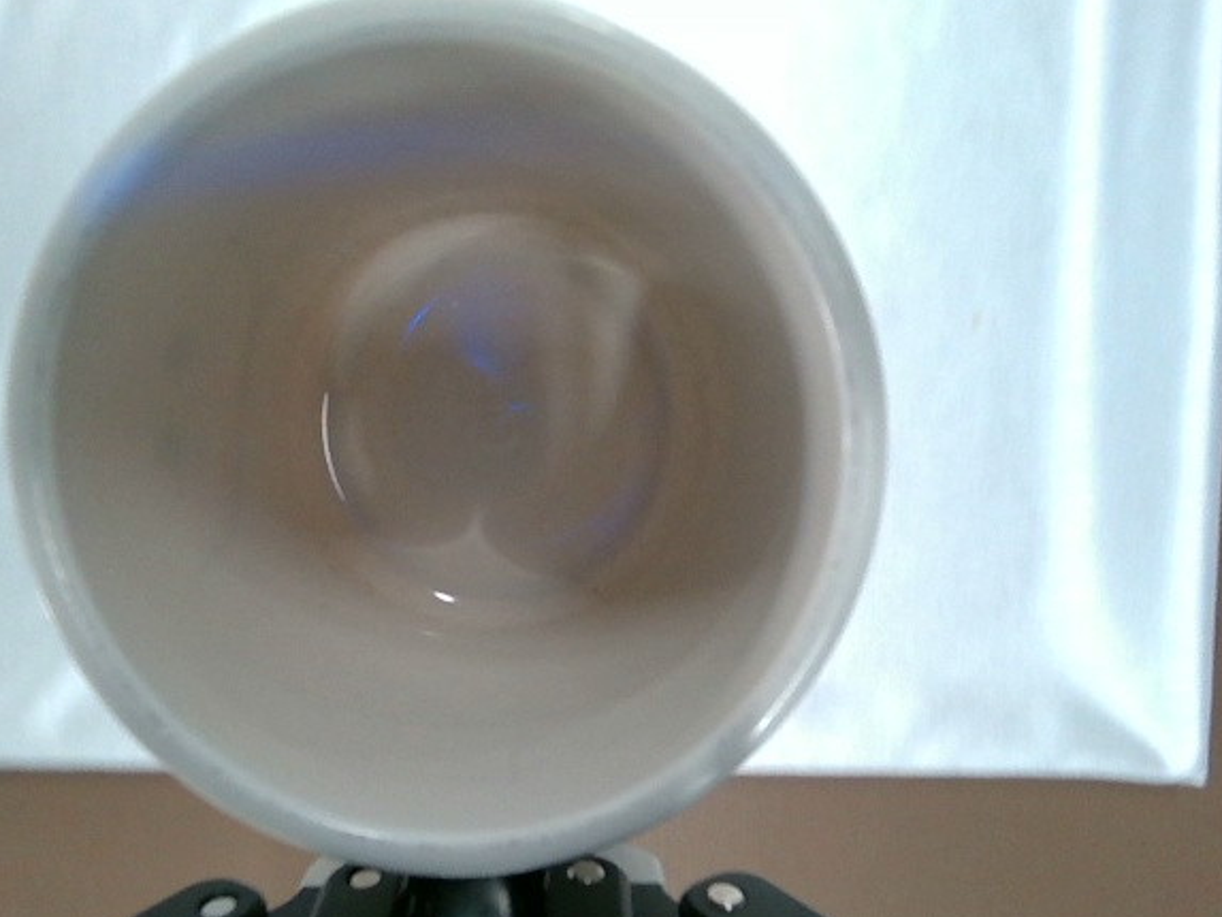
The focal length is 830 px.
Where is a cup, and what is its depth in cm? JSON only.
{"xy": [448, 423], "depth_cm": 17.4}
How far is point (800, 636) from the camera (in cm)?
17.8
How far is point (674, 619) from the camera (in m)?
0.168
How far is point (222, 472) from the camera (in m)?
0.137
